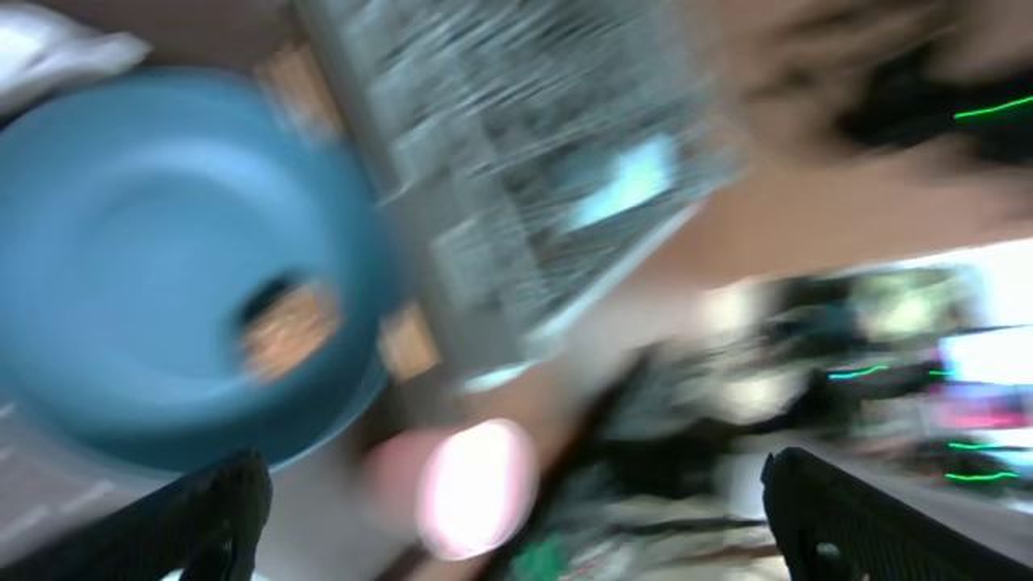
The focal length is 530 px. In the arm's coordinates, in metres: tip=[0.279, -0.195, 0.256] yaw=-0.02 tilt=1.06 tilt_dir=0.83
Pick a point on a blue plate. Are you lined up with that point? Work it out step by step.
Blue plate: pixel (178, 207)
Spot straight below the gripper: (133, 441)
Gap right in the picture ≈ 0.005 m
Gap up in the picture ≈ 0.124 m
Picture right, in the arm's axes = (cos(yaw), sin(yaw)) = (cos(-0.02), sin(-0.02)) = (1.000, -0.020)
Picture up, in the arm's axes = (-sin(yaw), cos(yaw)) = (0.020, 1.000)
Move = gap right · picture right + gap up · picture up = 0.005 · (1.000, -0.020) + 0.124 · (0.020, 1.000) = (0.007, 0.124) m
New position = tip + move = (0.279, -0.195) + (0.007, 0.124) = (0.286, -0.071) m
Distance to move = √(0.007² + 0.124²) = 0.124 m
Lined up (within 0.02 m)? 0.124 ≥ 0.02, so no
